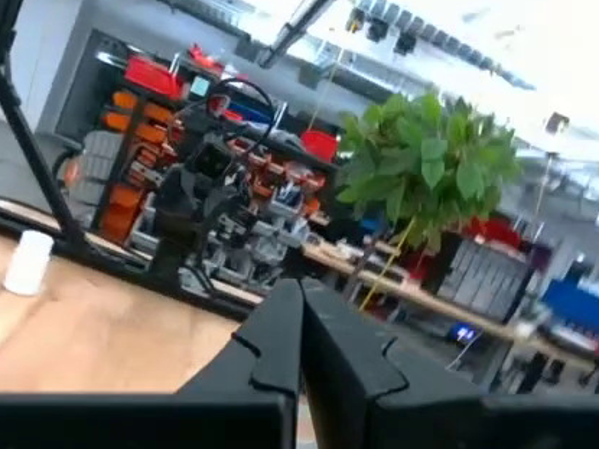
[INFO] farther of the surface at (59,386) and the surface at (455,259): the surface at (455,259)
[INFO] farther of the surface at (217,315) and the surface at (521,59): the surface at (521,59)
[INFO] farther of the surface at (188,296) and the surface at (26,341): the surface at (188,296)
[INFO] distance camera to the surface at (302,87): 4075 mm
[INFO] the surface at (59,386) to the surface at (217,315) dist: 360 mm
